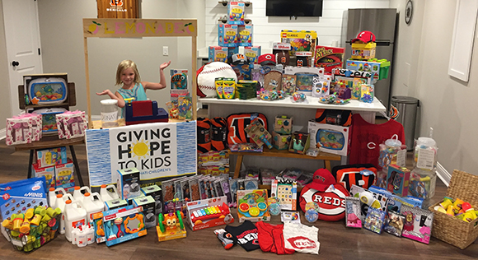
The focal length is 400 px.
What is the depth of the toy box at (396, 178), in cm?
301.6
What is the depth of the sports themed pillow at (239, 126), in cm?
359.0
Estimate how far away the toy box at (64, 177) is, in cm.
328.2
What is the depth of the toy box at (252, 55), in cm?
383.4
